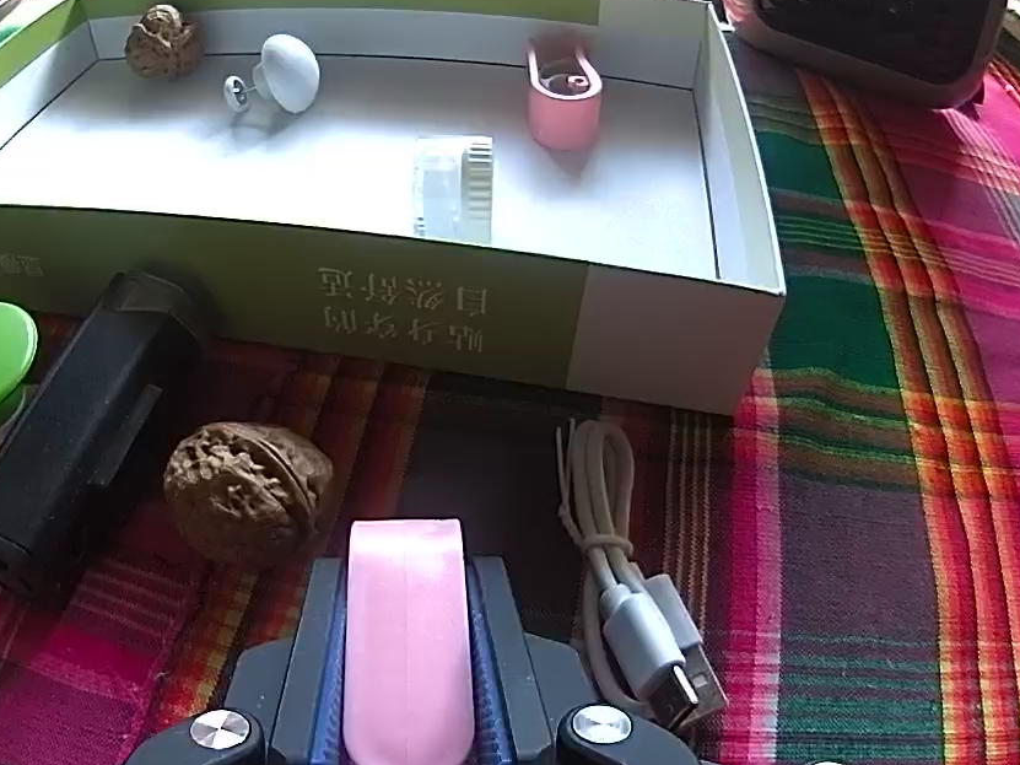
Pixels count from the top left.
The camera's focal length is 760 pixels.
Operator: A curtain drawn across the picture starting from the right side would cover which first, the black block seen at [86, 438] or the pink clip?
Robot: The pink clip.
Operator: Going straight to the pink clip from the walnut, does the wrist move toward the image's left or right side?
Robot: Right.
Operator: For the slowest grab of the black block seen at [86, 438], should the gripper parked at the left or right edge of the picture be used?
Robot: Right.
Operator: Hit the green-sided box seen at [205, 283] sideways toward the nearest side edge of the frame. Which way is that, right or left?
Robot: Left.
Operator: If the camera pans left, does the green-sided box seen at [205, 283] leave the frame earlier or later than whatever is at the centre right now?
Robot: Later.
